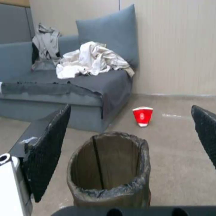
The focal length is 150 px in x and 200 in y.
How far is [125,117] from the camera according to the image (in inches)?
49.29

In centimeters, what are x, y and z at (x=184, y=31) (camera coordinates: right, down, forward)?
(71.8, -53.8, 133.6)

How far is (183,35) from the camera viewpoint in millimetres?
1351

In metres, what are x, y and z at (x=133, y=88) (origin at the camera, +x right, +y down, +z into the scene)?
(0.297, -0.171, 1.682)

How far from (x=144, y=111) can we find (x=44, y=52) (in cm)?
139.3

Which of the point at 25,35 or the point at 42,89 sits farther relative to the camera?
the point at 25,35

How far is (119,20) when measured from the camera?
1412mm

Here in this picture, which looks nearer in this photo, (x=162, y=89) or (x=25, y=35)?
(x=162, y=89)

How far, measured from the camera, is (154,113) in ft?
4.09

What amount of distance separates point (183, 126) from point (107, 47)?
914mm

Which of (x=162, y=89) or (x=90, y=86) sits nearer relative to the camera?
(x=90, y=86)

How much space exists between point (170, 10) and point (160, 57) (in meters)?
0.33

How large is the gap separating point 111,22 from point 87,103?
2.415 ft

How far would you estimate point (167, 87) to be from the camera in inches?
60.14

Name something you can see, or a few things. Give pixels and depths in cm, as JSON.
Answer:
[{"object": "trash can", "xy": [110, 171], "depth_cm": 56.8}]

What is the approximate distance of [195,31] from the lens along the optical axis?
1302 millimetres

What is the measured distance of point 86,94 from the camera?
103.7 centimetres

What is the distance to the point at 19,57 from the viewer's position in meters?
1.76
